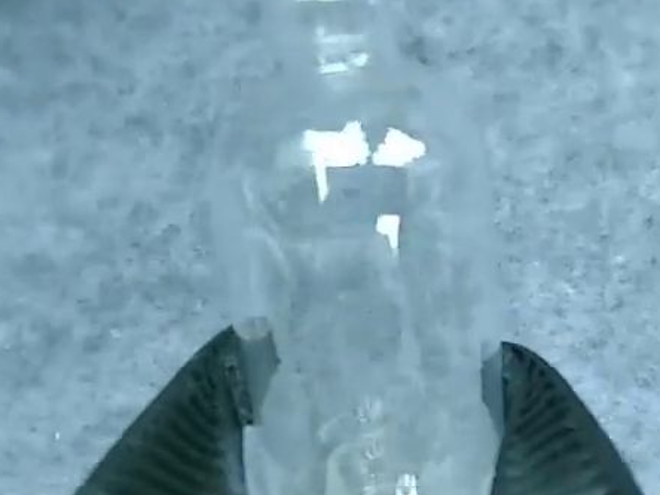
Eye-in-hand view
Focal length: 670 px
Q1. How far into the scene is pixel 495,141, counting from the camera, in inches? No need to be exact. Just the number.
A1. 6

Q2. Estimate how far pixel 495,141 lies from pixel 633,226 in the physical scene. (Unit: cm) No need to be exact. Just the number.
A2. 4

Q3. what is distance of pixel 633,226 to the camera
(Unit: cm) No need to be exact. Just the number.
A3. 14

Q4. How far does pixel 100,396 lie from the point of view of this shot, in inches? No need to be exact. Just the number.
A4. 6

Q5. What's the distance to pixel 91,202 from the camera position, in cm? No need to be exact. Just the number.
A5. 15

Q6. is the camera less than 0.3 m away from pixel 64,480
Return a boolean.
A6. True

